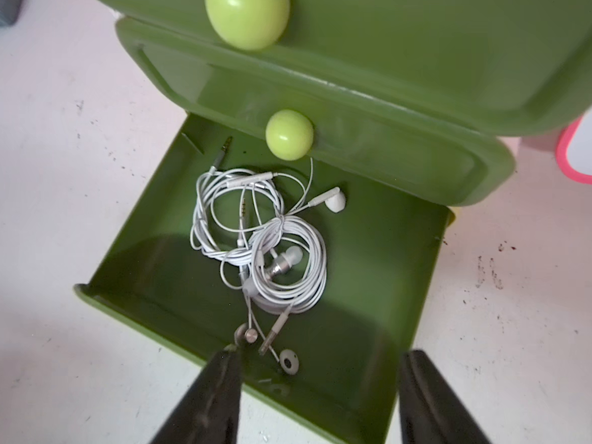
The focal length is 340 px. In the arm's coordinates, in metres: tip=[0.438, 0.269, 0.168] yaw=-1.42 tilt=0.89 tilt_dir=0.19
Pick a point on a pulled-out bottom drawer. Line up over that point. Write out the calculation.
Pulled-out bottom drawer: at (382, 295)
Where the gripper would land: (336, 354)
Offset right in the image: about 0.033 m
Offset up in the image: about 0.036 m
Image right, in the arm's axes = (cos(yaw), sin(yaw)) = (cos(-1.42), sin(-1.42)) = (0.150, -0.989)
Image up, in the arm's axes = (-sin(yaw), cos(yaw)) = (0.989, 0.150)
Move = offset right * image right + offset up * image up = 0.033 * (0.150, -0.989) + 0.036 * (0.989, 0.150) = (0.041, -0.027) m
Goal = tip + move = (0.438, 0.269) + (0.041, -0.027) = (0.479, 0.242) m
Length of the move = sqrt(0.041^2 + (-0.027)^2) = 0.049 m
Lined up before the move (within 0.02 m)? 0.049 >= 0.02, so no
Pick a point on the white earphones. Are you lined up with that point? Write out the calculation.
White earphones: at (278, 252)
Where the gripper would land: (336, 354)
Offset right in the image: about -0.045 m
Offset up in the image: about 0.064 m
Image right, in the arm's axes = (cos(yaw), sin(yaw)) = (cos(-1.42), sin(-1.42)) = (0.150, -0.989)
Image up, in the arm's axes = (-sin(yaw), cos(yaw)) = (0.989, 0.150)
Move = offset right * image right + offset up * image up = -0.045 * (0.150, -0.989) + 0.064 * (0.989, 0.150) = (0.057, 0.054) m
Goal = tip + move = (0.438, 0.269) + (0.057, 0.054) = (0.495, 0.323) m
Length of the move = sqrt(0.057^2 + 0.054^2) = 0.079 m
Lined up (within 0.02 m)? 0.079 >= 0.02, so no
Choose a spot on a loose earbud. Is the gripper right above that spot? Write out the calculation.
Loose earbud: at (247, 336)
Where the gripper would land: (336, 354)
Offset right in the image: about -0.061 m
Offset up in the image: about 0.010 m
Image right, in the arm's axes = (cos(yaw), sin(yaw)) = (cos(-1.42), sin(-1.42)) = (0.150, -0.989)
Image up, in the arm's axes = (-sin(yaw), cos(yaw)) = (0.989, 0.150)
Move = offset right * image right + offset up * image up = -0.061 * (0.150, -0.989) + 0.010 * (0.989, 0.150) = (0.001, 0.062) m
Goal = tip + move = (0.438, 0.269) + (0.001, 0.062) = (0.439, 0.331) m
Length of the move = sqrt(0.001^2 + 0.062^2) = 0.062 m
Lined up (within 0.02 m)? 0.062 >= 0.02, so no
